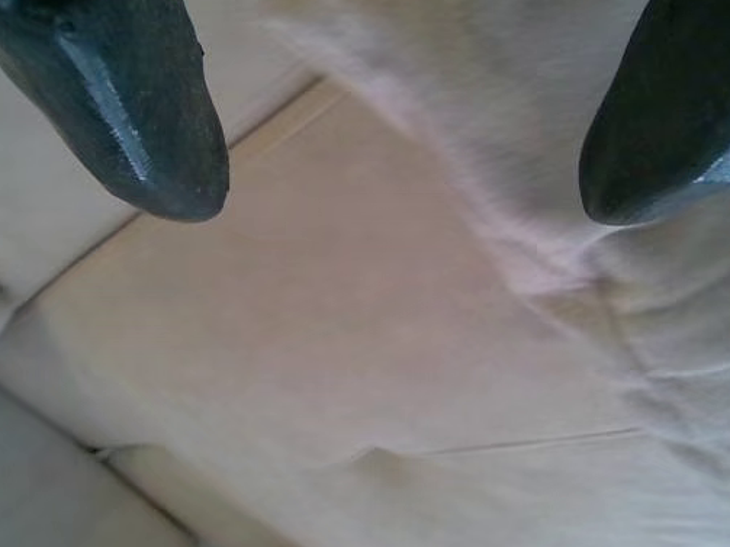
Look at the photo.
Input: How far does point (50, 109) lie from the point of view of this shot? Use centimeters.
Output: 6.4 cm
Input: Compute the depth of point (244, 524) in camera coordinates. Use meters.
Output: 0.852 m
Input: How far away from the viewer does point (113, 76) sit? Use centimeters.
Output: 6.0 cm
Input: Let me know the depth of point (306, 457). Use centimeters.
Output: 57.8 cm
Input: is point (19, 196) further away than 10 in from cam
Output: yes
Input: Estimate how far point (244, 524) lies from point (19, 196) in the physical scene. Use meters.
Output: 0.588 m
